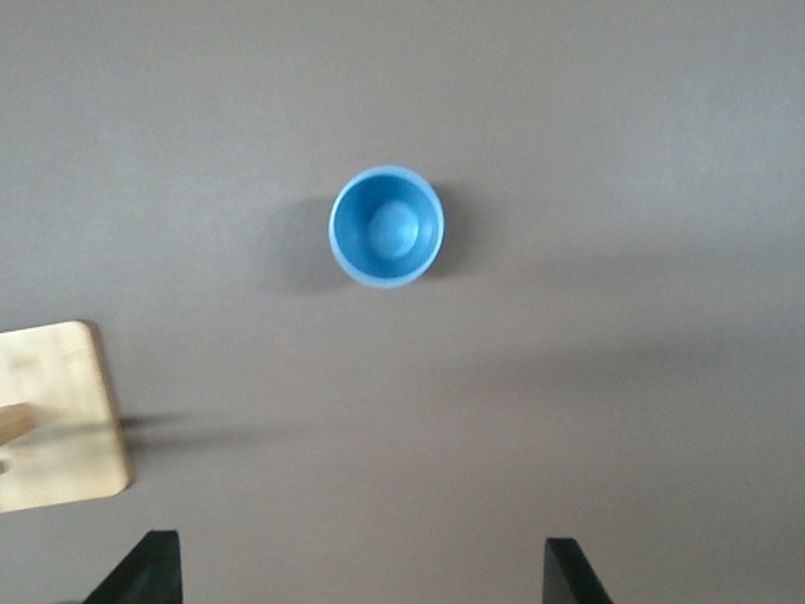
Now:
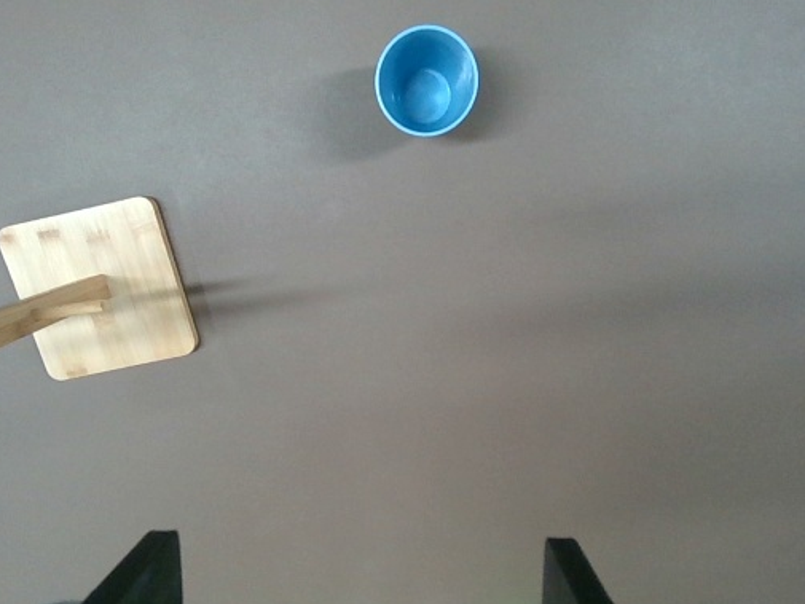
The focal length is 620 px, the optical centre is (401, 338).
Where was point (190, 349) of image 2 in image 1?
[120, 489]
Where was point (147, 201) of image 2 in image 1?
[82, 326]
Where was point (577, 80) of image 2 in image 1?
[554, 219]
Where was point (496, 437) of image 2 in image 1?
[460, 597]
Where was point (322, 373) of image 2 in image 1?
[267, 520]
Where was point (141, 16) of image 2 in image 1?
[88, 133]
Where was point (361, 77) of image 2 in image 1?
[322, 206]
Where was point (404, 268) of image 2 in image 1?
[362, 409]
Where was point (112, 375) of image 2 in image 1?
[29, 513]
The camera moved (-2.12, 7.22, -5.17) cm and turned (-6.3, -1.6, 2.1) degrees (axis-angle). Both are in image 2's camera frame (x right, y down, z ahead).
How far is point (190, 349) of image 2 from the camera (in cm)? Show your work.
Match in image 1: (120, 489)
Lens distortion: small
With the camera's turn undone = (120, 489) rotated by (6.3, 1.6, -2.1) degrees = (151, 427)
Shift in y = 427 - 349 = 78 px
Pixels from centre = 427 - 338 = 89 px
Depth = (focal length · move down - pixels from centre · move ahead) / shift = (620 · 7.22 - 89 · (-5.17)) / 78 = (4476.4 - (-460.13)) / 78 = 4936.53 / 78 = 63.3 cm
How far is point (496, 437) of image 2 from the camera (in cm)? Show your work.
Match in image 1: (460, 597)
Lens distortion: small
With the camera's turn undone = (460, 597) rotated by (6.3, 1.6, -2.1) degrees = (483, 518)
Shift in y = 518 - 437 = 81 px
Pixels from centre = 518 - 338 = 180 px
Depth = (focal length · move down - pixels from centre · move ahead) / shift = (620 · 7.22 - 180 · (-5.17)) / 81 = (4476.4 - (-930.6)) / 81 = 5407 / 81 = 66.8 cm
